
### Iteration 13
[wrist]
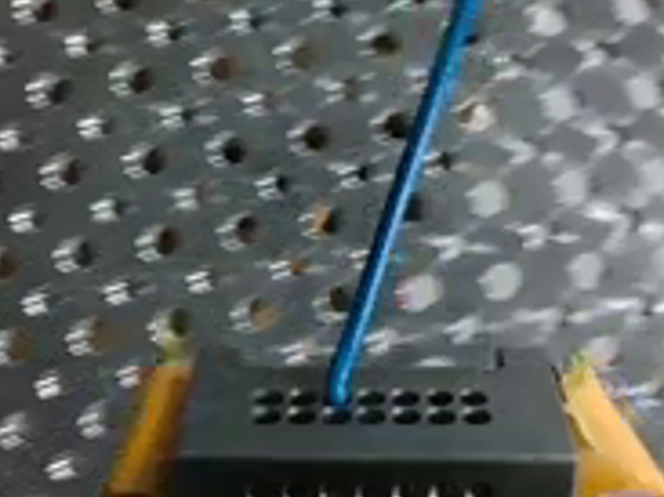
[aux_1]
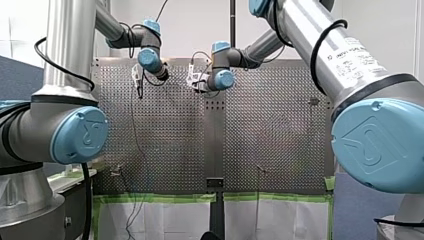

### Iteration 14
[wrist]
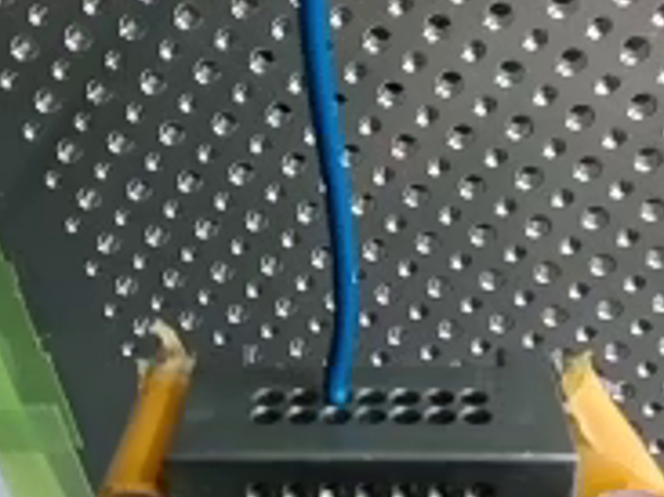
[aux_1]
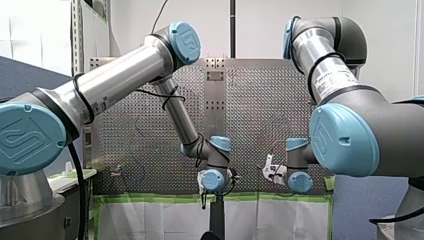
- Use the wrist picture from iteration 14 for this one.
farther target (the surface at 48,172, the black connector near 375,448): The surface at 48,172.
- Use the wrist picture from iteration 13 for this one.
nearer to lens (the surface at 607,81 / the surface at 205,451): The surface at 205,451.
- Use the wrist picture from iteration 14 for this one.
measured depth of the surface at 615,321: 40.7 cm.
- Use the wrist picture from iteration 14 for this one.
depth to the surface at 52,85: 38.3 cm.
